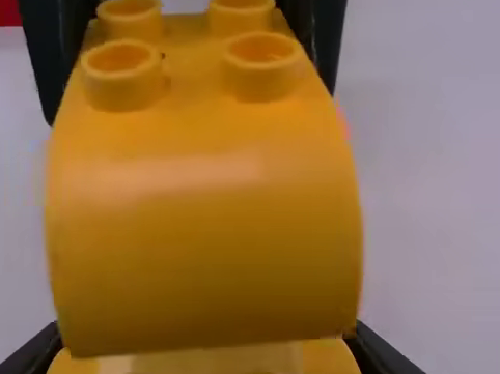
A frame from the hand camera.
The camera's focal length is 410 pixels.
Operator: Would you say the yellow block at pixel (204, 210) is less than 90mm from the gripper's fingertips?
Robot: Yes
